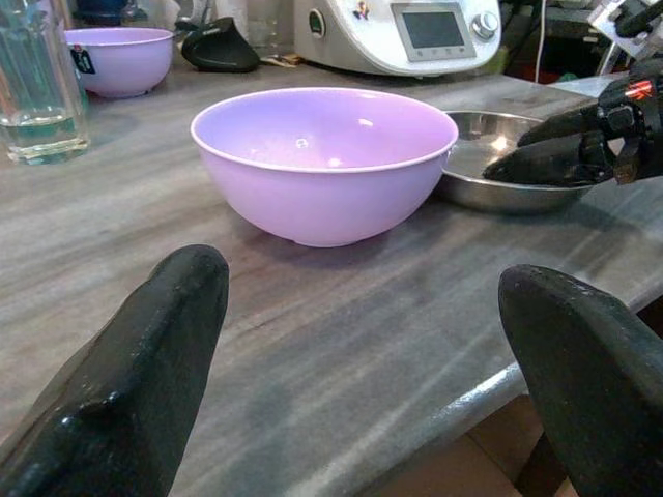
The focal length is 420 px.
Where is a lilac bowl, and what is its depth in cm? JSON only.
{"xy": [270, 149], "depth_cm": 27.5}
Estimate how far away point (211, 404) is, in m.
0.154
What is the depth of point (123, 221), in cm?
26.1
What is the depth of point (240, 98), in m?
0.262
